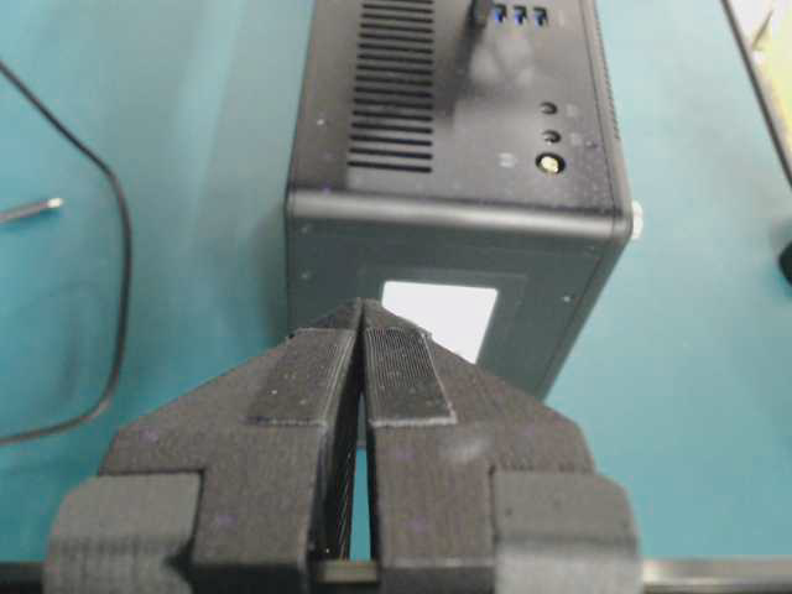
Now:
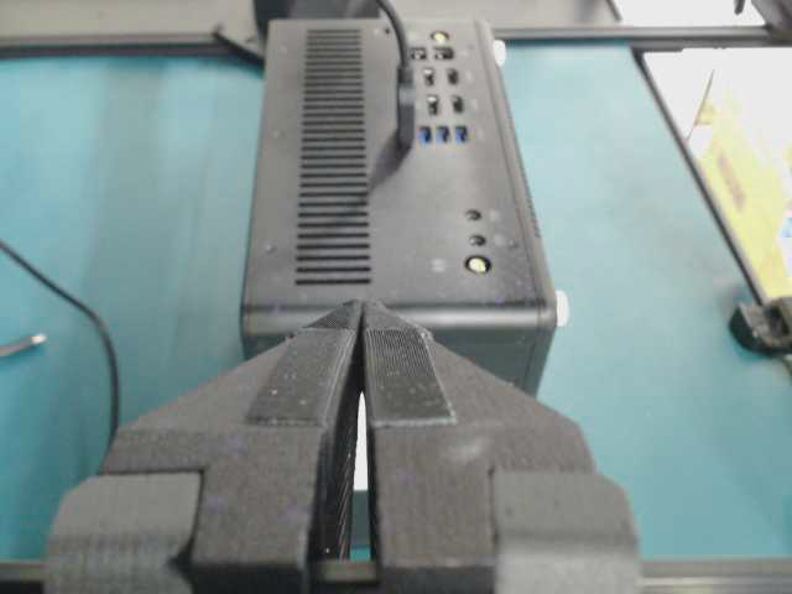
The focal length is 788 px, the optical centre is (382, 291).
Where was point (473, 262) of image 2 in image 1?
[545, 161]
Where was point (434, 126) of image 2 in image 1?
[511, 5]
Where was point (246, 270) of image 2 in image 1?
[295, 145]
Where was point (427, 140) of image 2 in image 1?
[501, 19]
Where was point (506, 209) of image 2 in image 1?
[585, 105]
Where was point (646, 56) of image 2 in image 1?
out of view
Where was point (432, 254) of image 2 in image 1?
[500, 147]
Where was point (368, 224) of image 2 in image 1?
[431, 107]
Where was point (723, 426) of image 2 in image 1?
[762, 363]
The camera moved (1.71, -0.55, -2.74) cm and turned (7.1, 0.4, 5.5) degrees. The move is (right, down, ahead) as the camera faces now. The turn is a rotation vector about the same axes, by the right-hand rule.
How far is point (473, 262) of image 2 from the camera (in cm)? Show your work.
Same point in image 1: (545, 161)
Lens distortion: small
Corrected for the turn = (545, 161) rotated by (-7.1, -0.4, -5.5) degrees = (529, 245)
Parallax in x = 529 - 473 = 56 px
Pixels from centre = 529 - 382 = 147 px
Depth = (focal length * move right - pixels from centre * move ahead) / parallax = (788 * 1.71 - 147 * (-2.74)) / 56 = (1347.48 - (-402.78)) / 56 = 1750.26 / 56 = 31.3 cm
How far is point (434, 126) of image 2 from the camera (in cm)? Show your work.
Same point in image 1: (511, 5)
Lens distortion: small
Corrected for the turn = (511, 5) rotated by (-7.1, -0.4, -5.5) degrees = (478, 101)
Parallax in x = 478 - 434 = 44 px
Pixels from centre = 478 - 382 = 96 px
Depth = (focal length * move right - pixels from centre * move ahead) / parallax = (788 * 1.71 - 96 * (-2.74)) / 44 = (1347.48 - (-263.04)) / 44 = 1610.52 / 44 = 36.6 cm
